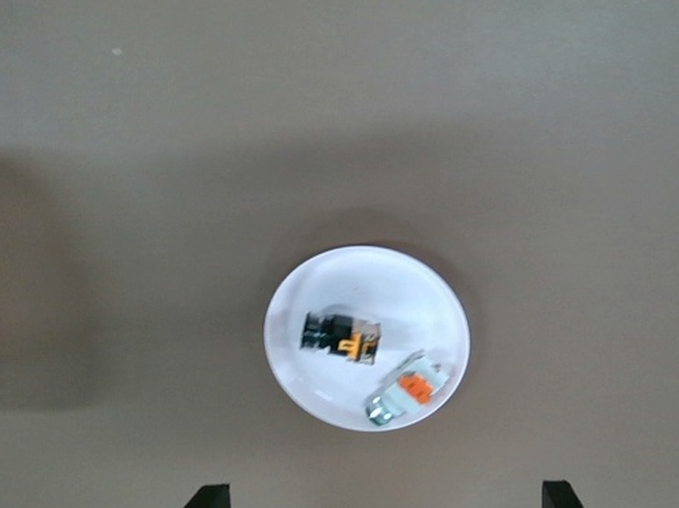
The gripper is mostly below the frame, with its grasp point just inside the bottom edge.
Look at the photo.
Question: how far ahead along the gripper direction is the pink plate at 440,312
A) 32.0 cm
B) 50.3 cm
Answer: A)

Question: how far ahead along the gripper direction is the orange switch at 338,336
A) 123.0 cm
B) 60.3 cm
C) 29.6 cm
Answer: C)

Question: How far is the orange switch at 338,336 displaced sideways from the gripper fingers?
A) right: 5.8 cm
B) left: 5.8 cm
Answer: B)

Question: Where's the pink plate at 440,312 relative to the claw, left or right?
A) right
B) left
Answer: A)

